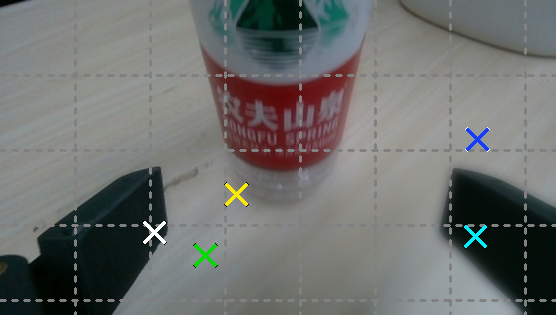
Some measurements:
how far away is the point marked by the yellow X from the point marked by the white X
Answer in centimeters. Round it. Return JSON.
{"value_cm": 9}
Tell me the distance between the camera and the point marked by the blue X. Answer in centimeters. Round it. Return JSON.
{"value_cm": 19}
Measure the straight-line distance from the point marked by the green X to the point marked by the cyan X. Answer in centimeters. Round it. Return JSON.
{"value_cm": 12}
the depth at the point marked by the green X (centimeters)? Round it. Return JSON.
{"value_cm": 14}
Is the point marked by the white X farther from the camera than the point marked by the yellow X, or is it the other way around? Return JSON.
{"value": "point marked by the yellow X"}
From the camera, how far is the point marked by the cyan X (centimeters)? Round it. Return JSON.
{"value_cm": 8}
